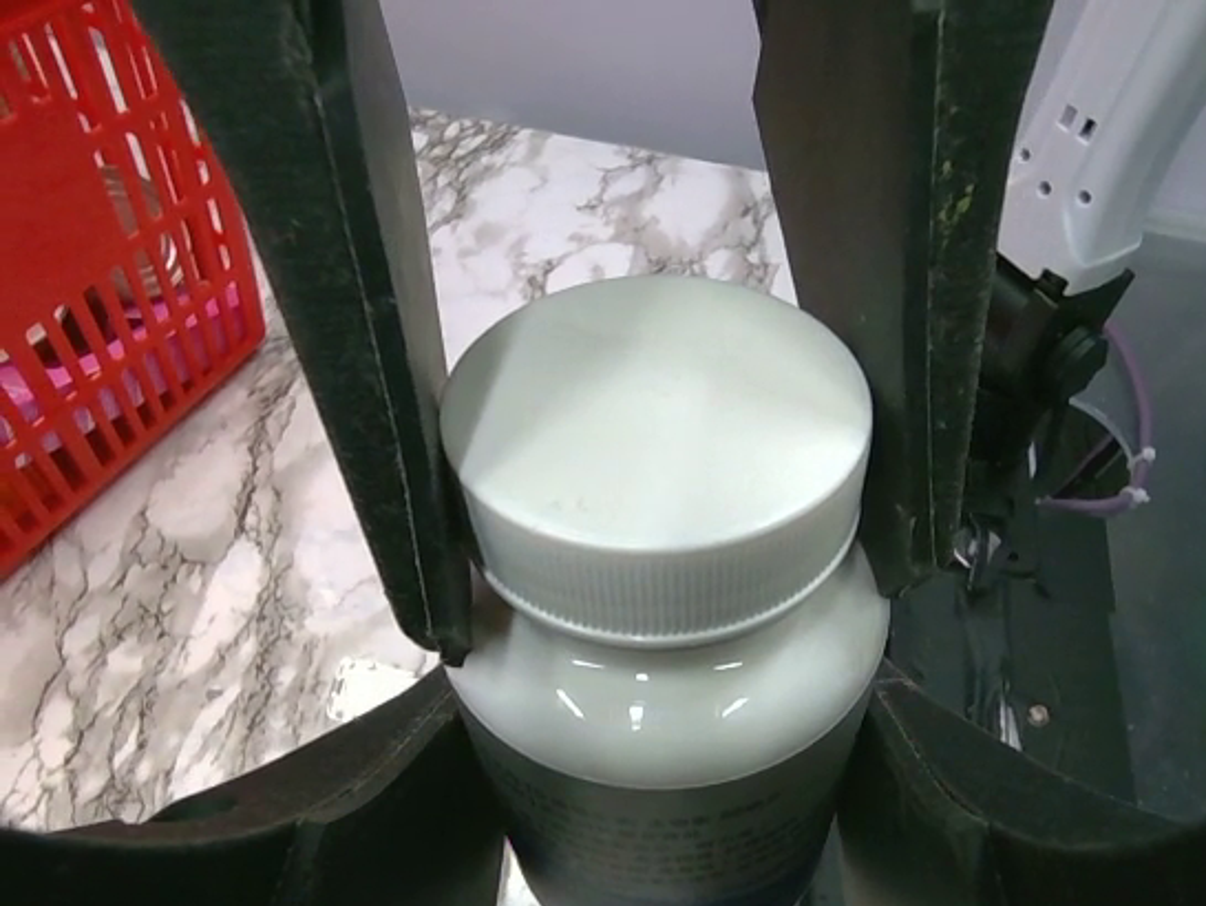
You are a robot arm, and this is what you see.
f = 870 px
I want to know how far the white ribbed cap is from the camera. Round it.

~3 inches

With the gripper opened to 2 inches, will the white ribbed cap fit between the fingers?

Yep

